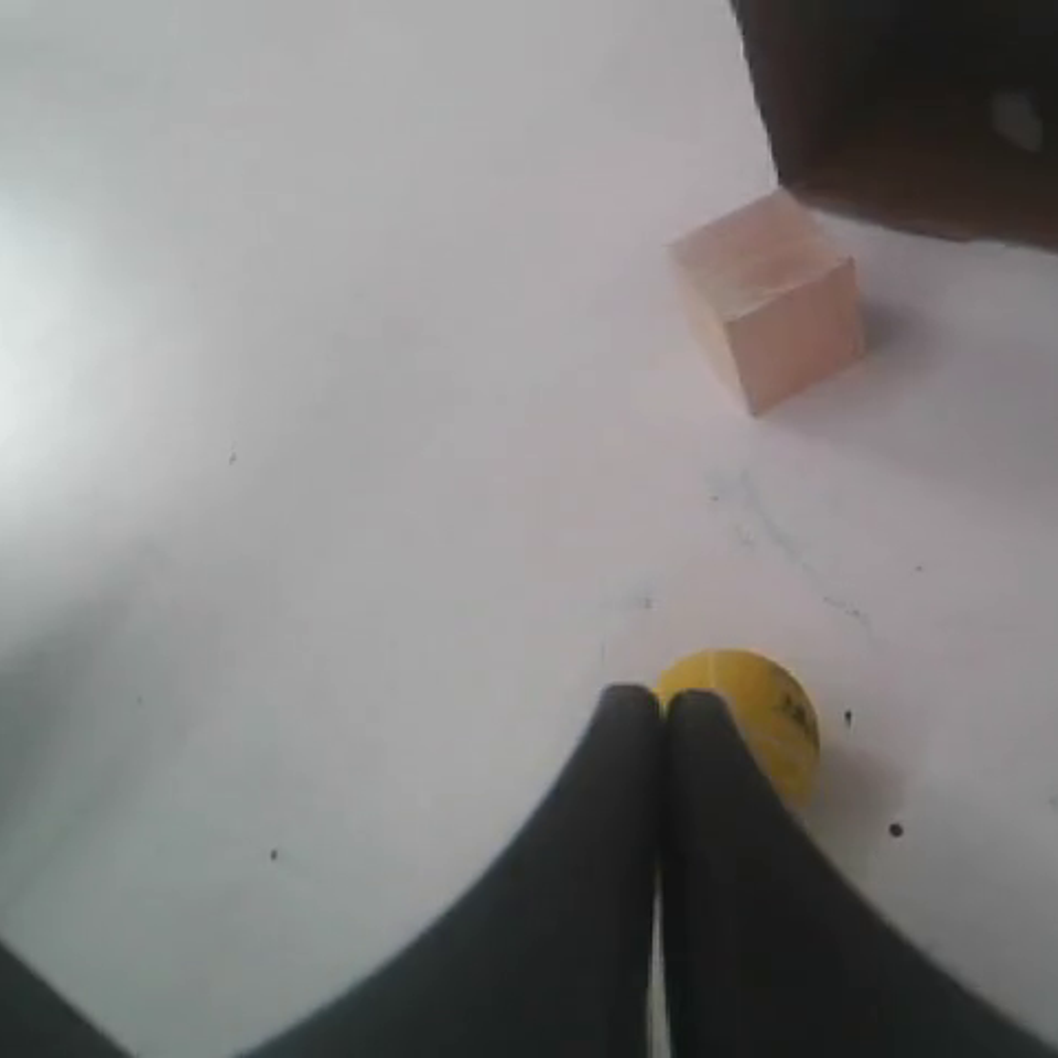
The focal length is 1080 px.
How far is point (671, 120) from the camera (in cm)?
62.0
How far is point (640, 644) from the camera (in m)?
0.42
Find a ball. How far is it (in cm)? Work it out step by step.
Pixel: (763, 708)
Edges: (681, 659), (818, 759)
Apparent span = √((818 − 681)² + (759 − 659)²) = 170 px
True span ≈ 5.5 cm
Distance from the camera = focal length × true span ÷ apparent span = 1080 × 5.5 ÷ 170 = 34.9 cm
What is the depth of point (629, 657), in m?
0.42
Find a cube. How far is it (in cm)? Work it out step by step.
Pixel: (768, 296)
Edges: (730, 212), (819, 380)
Apparent span = √((819 − 730)² + (380 − 212)²) = 190 px
True span ≈ 8.1 cm
Distance from the camera = focal length × true span ÷ apparent span = 1080 × 8.1 ÷ 190 = 46.0 cm
